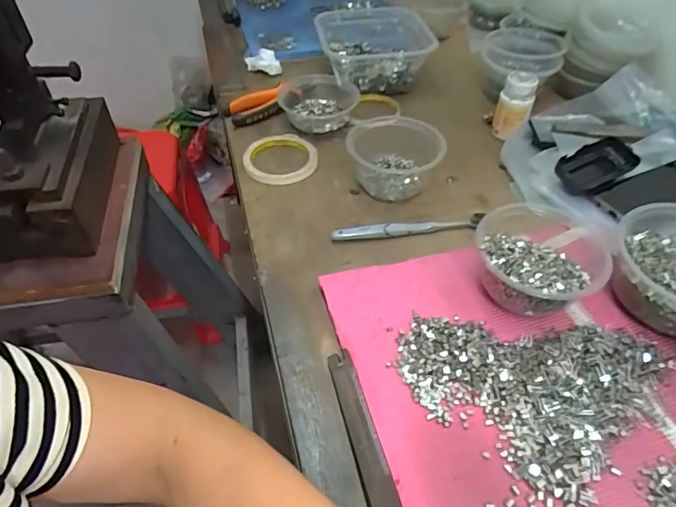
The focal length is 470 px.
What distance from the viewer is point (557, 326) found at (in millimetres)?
445

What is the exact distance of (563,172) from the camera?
1.871ft

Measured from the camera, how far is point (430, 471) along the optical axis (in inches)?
14.08

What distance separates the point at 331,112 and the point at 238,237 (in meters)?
1.009

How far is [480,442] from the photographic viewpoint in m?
0.372

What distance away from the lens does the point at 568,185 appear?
1.840 ft

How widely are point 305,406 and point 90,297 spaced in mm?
304

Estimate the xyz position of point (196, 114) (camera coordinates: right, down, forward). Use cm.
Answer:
(-49.6, -48.8, 163.8)

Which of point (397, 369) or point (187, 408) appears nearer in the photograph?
point (187, 408)

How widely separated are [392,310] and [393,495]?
16.8cm

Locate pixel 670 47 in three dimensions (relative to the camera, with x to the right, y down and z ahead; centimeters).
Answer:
(44.3, -27.5, 63.7)

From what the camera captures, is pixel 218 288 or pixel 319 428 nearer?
pixel 319 428

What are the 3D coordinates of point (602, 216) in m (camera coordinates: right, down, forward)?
(0.303, -0.043, 0.547)

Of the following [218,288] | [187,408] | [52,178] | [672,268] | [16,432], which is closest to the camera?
[16,432]

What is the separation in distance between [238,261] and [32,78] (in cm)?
95.0

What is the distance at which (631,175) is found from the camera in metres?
0.581

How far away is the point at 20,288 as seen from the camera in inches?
21.27

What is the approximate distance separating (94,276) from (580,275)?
51.4 cm

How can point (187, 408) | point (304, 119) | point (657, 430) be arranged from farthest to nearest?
point (304, 119) > point (657, 430) > point (187, 408)

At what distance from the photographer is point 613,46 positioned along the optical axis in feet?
2.237

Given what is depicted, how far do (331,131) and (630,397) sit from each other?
18.43 inches

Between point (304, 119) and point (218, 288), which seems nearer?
point (304, 119)

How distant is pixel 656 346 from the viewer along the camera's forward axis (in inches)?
16.87
